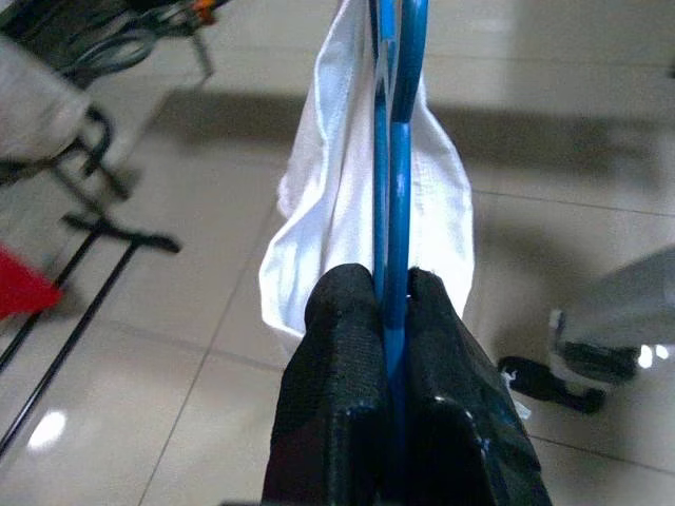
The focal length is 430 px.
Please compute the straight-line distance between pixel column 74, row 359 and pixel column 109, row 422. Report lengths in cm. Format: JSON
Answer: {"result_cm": 17}
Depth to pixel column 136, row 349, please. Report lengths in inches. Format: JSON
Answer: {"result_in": 36}
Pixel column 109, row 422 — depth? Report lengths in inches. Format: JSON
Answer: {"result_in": 34}
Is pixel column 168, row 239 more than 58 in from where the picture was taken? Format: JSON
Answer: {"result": false}
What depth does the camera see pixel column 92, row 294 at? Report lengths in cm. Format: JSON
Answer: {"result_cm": 100}
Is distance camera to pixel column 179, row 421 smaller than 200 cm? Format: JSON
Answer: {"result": true}
